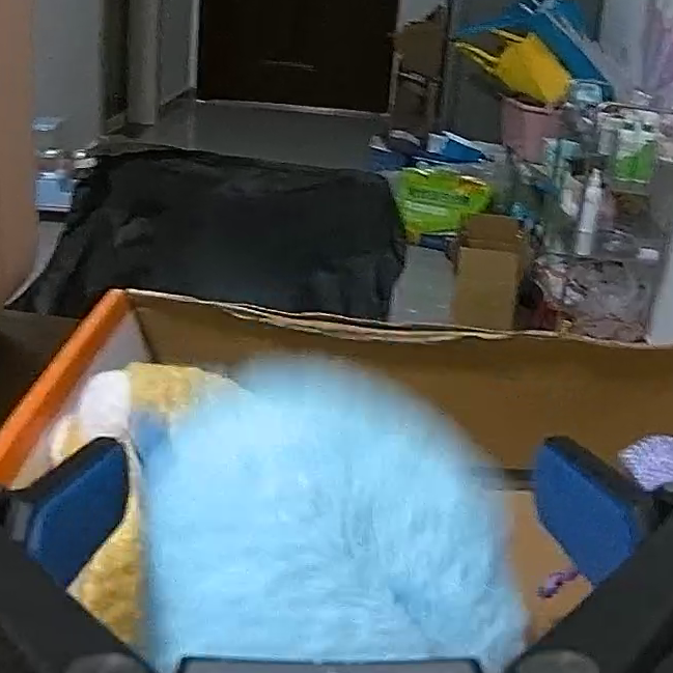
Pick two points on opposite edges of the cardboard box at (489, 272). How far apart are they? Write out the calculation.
Real size ~ 17.5 cm
Endpoints: (455, 269), (523, 275)
Size in pixels = sqrt((523 - 455)**2 + (275 - 269)**2) = 68 px
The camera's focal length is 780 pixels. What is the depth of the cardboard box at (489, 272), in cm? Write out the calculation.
Distance from the camera = focal length * real size / size in pixels = 780 * 17.5 / 68 = 200.7 cm
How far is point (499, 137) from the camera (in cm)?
273.6
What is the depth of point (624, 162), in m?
1.67
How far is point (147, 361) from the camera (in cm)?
29.3
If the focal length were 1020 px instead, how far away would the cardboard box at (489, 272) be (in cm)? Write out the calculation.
Distance from the camera = focal length * real size / size in pixels = 1020 * 17.5 / 68 = 262.5 cm
